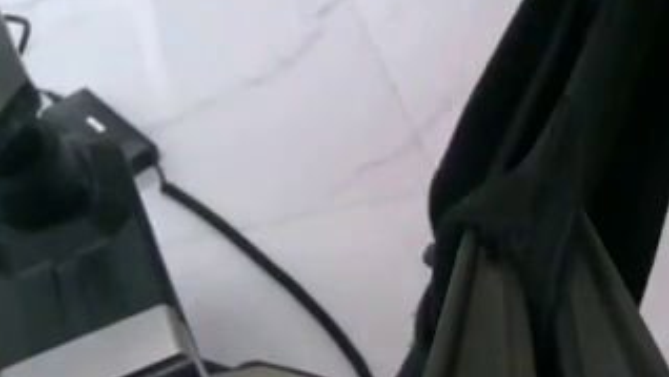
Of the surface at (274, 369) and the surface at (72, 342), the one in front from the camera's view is the surface at (72, 342).
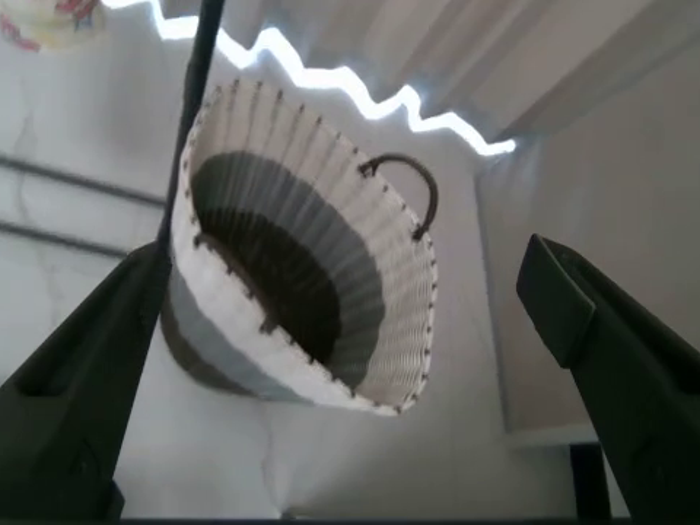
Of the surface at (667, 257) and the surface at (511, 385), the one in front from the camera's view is the surface at (667, 257).
